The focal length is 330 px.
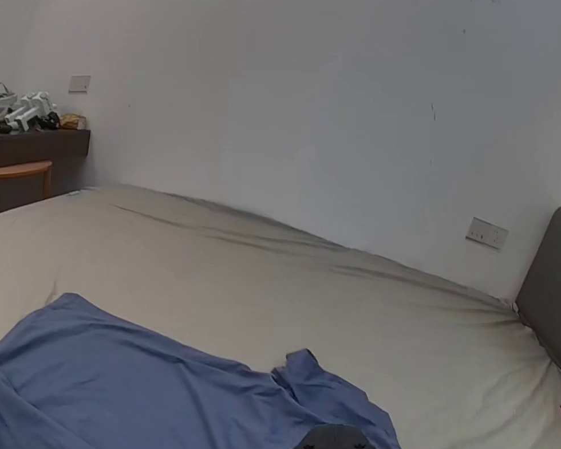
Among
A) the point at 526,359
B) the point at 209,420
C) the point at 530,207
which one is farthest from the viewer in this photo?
the point at 530,207

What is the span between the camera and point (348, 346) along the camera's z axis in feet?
2.107

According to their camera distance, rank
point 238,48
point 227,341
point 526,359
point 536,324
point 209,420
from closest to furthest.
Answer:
point 209,420
point 227,341
point 526,359
point 536,324
point 238,48

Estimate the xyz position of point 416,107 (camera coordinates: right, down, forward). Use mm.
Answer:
(513, -484, 1177)

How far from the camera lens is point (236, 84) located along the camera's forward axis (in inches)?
53.18

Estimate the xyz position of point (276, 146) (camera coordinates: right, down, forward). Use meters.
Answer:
(-0.022, -0.329, 1.355)

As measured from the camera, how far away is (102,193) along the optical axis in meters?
1.346

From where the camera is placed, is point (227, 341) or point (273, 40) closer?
point (227, 341)

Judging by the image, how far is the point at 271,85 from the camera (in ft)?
4.304

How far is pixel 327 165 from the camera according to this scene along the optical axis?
1.315m

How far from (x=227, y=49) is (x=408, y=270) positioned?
1.231m

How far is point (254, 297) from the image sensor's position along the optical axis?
0.771 meters

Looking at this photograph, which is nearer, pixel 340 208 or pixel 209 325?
pixel 209 325

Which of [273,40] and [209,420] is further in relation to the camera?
[273,40]

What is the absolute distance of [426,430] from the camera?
426 millimetres

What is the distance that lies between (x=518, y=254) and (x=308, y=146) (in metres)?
1.015

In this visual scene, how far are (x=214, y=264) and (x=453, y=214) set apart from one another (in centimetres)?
95.3

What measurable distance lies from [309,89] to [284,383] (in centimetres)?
114.3

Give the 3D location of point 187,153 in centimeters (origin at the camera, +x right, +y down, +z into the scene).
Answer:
(-43.1, -33.3, 146.7)

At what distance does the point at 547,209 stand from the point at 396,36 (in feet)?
3.146

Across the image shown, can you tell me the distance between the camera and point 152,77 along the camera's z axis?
56.92 inches

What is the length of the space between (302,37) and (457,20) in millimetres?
636

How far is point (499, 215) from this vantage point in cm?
114.5
